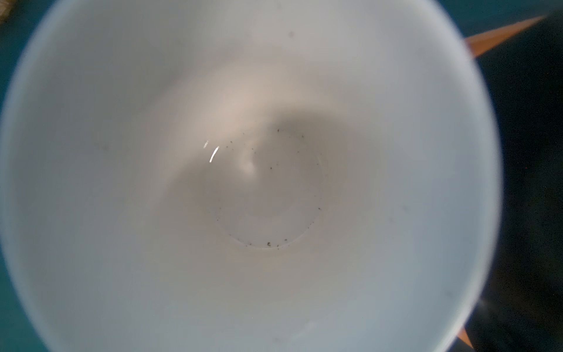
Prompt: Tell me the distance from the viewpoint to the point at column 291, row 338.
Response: ~68 mm

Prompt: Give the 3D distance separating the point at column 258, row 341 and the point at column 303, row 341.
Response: ~19 mm

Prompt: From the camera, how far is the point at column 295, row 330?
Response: ~79 mm

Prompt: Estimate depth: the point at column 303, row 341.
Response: ~75 mm

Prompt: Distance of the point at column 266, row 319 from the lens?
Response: ~82 mm

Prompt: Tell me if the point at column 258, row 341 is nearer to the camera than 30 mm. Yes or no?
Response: no

